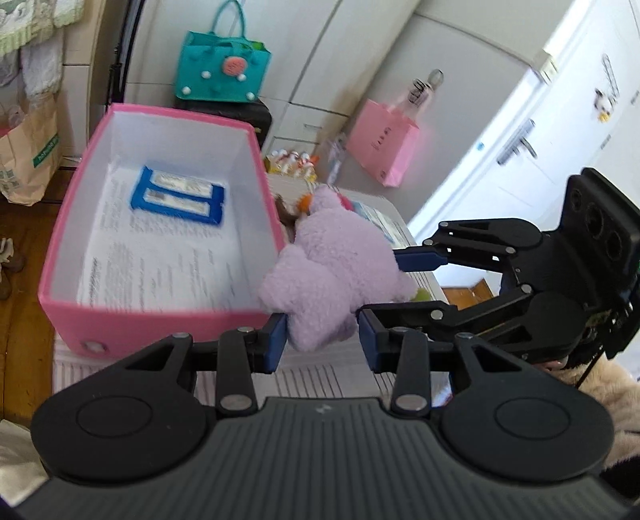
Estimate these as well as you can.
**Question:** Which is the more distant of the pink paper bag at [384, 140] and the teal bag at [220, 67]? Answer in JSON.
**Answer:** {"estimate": "pink paper bag"}

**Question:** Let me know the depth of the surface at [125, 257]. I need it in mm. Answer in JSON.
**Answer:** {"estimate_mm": 286}

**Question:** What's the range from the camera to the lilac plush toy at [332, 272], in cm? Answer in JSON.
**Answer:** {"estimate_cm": 17}

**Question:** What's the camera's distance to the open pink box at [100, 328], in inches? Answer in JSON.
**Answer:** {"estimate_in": 6}

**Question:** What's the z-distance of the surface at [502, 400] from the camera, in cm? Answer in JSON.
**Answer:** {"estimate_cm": 5}

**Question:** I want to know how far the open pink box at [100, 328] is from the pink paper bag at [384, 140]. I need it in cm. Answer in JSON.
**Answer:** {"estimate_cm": 113}

